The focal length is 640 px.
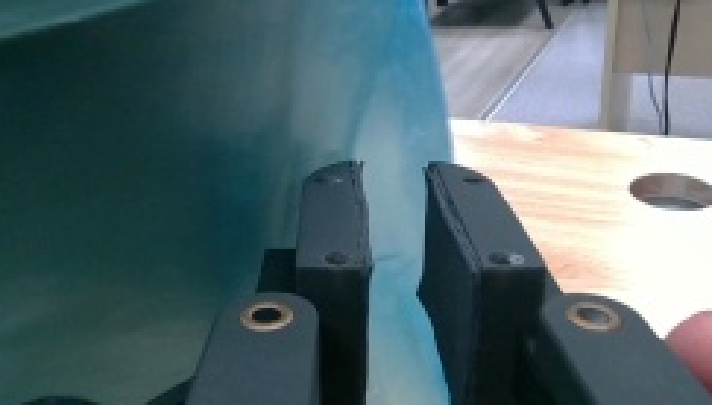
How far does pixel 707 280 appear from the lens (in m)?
0.317

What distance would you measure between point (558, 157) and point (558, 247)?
117 mm

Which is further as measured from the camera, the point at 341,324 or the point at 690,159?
the point at 690,159

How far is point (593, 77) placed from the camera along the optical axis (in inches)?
96.51

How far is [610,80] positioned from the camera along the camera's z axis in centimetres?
158.3

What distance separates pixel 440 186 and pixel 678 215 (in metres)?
0.314

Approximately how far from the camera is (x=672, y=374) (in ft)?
0.202

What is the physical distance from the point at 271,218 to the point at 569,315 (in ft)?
0.250

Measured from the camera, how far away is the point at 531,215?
1.266ft

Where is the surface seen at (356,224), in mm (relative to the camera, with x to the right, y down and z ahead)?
(0, 3, 90)

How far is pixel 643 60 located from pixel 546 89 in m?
0.892

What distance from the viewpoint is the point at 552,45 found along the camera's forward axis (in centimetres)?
285.4

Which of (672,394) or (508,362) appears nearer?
(672,394)

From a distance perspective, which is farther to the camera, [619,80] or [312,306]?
[619,80]

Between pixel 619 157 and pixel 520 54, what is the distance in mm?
2482

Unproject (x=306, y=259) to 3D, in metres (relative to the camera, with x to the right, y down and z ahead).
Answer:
(-0.006, 0.007, 0.080)

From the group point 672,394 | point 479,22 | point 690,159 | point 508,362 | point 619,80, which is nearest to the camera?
point 672,394

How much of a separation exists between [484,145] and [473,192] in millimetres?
387

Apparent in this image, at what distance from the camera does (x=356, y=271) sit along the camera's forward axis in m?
0.079

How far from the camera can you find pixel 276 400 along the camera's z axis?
0.059 meters

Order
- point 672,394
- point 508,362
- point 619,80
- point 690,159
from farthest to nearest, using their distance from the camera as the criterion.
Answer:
point 619,80
point 690,159
point 508,362
point 672,394

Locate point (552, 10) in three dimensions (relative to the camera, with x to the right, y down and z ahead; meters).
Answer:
(1.058, -1.038, 3.422)

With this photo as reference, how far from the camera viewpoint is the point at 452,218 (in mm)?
91
